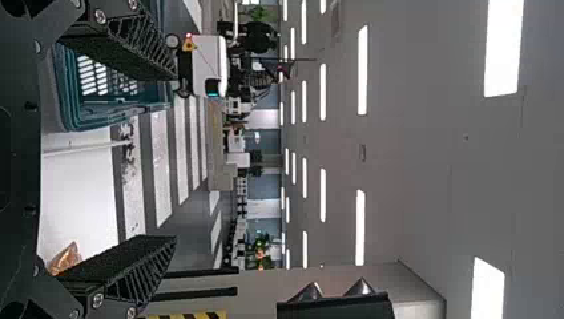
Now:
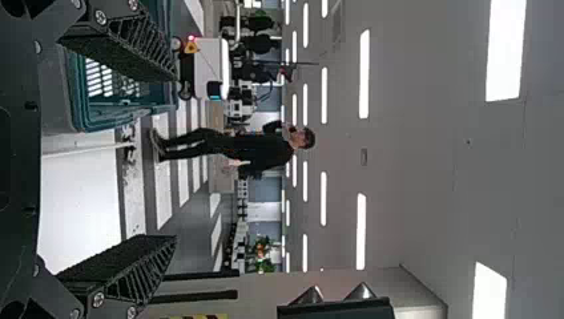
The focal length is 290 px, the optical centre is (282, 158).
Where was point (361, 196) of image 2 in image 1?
[360, 192]
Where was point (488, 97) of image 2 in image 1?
[486, 93]
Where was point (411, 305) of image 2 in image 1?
[410, 300]
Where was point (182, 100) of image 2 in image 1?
[181, 98]
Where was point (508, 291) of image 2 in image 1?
[507, 286]
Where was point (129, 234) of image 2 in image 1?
[129, 234]
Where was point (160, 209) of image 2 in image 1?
[159, 207]
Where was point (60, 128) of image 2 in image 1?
[51, 127]
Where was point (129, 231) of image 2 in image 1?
[128, 230]
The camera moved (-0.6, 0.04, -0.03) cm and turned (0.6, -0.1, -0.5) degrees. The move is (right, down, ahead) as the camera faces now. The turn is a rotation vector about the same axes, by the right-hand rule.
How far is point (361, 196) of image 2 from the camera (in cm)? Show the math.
In image 1: (360, 192)
Lens distortion: small
Without the rotation = (360, 192) rotated by (-0.6, 0.1, 0.5) degrees = (360, 196)
Shift in x = 360 − 361 = -1 px, too small to triangulate
Depth by eye ≈ 446.6 cm
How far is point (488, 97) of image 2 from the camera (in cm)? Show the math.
In image 1: (486, 93)
Lens distortion: small
Without the rotation = (486, 93) rotated by (-0.6, 0.1, 0.5) degrees = (487, 98)
Shift in x = 487 − 488 = -1 px, too small to triangulate
Depth by eye ≈ 201.8 cm
